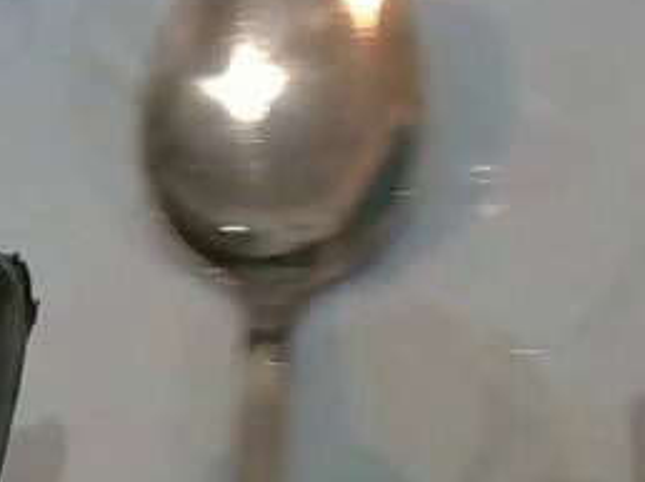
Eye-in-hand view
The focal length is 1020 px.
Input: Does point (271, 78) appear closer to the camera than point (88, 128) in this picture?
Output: yes
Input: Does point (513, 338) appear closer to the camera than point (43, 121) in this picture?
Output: yes
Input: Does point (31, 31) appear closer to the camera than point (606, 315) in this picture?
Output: no
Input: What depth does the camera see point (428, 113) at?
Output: 6.0 inches
